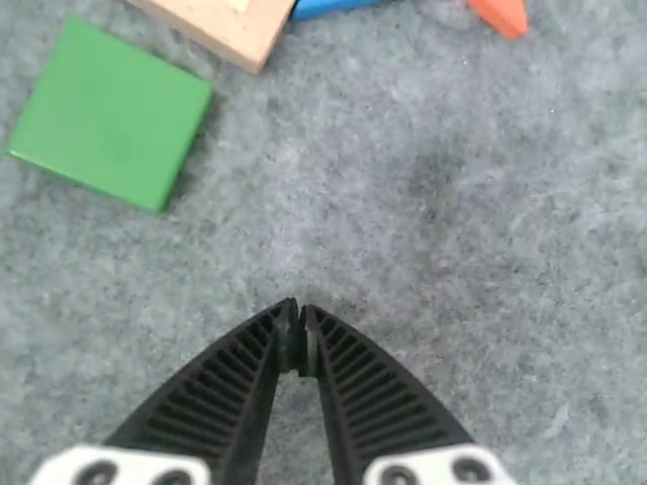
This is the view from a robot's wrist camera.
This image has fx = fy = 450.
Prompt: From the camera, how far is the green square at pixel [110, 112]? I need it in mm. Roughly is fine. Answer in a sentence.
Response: I'd estimate 107 mm.

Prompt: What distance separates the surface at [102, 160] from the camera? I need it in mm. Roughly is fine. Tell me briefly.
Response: 107 mm, roughly.

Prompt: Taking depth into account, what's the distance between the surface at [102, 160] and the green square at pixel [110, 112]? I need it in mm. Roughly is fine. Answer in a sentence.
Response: I get 11 mm.

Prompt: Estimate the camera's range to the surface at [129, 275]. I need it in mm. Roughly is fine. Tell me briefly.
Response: Depth: 118 mm.

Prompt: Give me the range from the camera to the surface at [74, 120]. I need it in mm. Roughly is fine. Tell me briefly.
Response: 105 mm.

